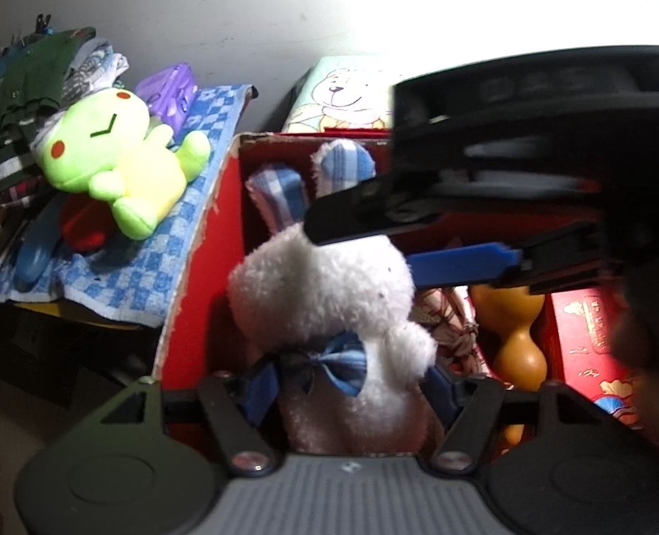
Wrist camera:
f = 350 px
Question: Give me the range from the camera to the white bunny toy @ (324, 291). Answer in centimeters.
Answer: 12.3

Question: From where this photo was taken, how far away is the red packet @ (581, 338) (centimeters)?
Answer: 18.0

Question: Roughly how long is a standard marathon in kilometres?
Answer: about 42.2 km

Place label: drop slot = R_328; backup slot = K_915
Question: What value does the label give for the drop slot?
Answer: R_328

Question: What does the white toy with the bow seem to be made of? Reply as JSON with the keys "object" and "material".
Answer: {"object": "white toy", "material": "fluffy plush fabric"}

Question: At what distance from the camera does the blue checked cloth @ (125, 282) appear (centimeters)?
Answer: 30.9

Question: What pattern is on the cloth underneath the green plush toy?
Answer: blue and white checks

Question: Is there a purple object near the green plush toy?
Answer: Yes, there is a purple object just behind the green toy.

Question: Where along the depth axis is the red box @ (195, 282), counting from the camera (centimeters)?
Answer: 13.9

